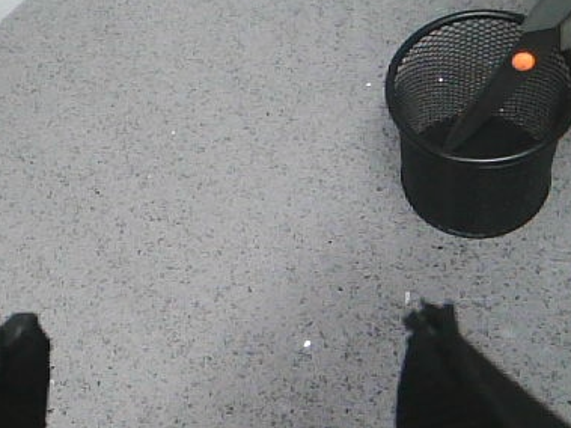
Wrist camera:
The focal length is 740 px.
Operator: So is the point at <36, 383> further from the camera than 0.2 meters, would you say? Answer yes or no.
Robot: no
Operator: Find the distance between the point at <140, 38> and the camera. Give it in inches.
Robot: 21.3 inches
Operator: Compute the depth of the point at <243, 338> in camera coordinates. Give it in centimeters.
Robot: 43.0 centimeters
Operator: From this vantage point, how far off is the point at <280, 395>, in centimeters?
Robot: 41.3 centimeters
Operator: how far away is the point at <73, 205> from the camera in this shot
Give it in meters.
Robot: 0.487 meters
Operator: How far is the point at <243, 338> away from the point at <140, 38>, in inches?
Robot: 9.6 inches
